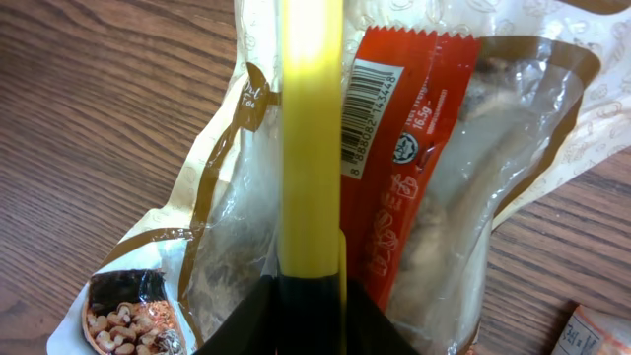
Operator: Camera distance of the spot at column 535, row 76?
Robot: Around 7.8 cm.
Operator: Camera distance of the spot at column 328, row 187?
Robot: Around 7.3 cm.
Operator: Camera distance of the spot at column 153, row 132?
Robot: Around 14.6 cm.
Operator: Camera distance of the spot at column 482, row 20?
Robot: Around 7.8 cm.
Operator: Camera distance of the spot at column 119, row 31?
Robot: Around 14.7 cm.
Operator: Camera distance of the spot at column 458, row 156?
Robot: Around 8.6 cm.
